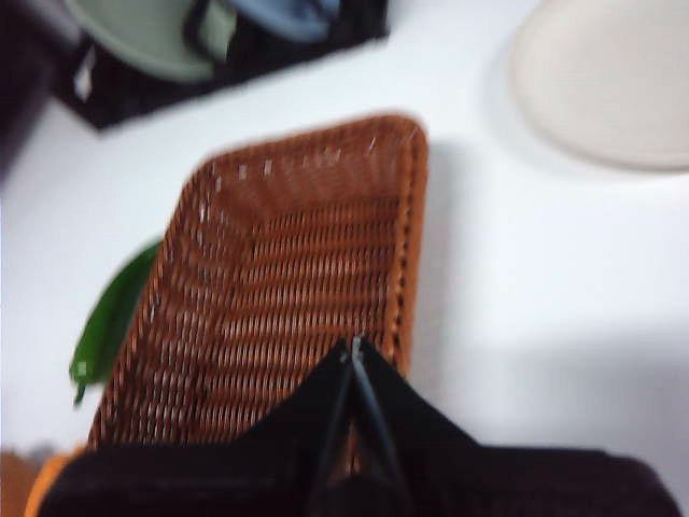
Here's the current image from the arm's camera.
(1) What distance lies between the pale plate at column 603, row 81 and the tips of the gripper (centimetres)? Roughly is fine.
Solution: 29 centimetres
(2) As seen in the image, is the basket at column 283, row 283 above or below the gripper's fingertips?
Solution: above
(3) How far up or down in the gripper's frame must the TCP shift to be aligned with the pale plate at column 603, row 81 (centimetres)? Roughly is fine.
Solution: 6 centimetres up
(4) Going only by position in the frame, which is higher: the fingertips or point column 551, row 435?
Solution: the fingertips
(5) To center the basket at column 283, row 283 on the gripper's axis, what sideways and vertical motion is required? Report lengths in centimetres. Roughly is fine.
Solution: 5 centimetres to the left / 7 centimetres down
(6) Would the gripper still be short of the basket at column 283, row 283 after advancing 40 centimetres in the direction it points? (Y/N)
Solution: N
